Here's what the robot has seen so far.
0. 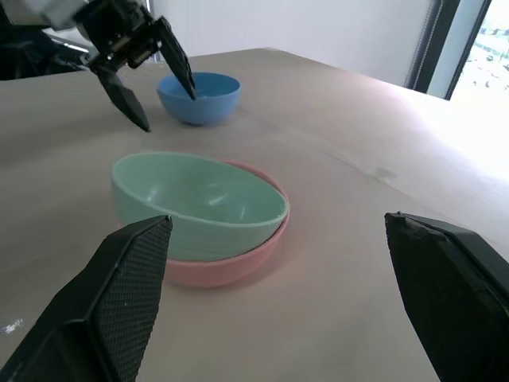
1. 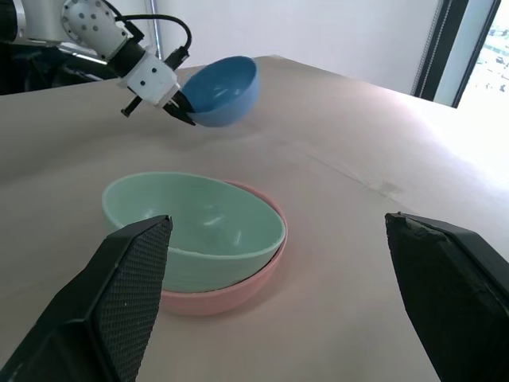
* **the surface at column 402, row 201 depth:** 36.2 centimetres
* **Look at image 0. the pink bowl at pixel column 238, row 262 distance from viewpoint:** 22.0 centimetres
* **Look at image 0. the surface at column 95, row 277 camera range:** 6.4 centimetres
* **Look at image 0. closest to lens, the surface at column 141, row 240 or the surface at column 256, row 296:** the surface at column 141, row 240
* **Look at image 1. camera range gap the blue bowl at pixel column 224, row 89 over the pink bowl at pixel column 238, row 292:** 29.6 centimetres
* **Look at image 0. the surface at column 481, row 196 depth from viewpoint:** 35.6 centimetres
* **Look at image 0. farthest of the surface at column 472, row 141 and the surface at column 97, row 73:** the surface at column 472, row 141
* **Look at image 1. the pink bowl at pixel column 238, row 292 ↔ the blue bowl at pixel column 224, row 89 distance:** 38.1 centimetres
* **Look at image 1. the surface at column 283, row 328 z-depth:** 22.2 centimetres
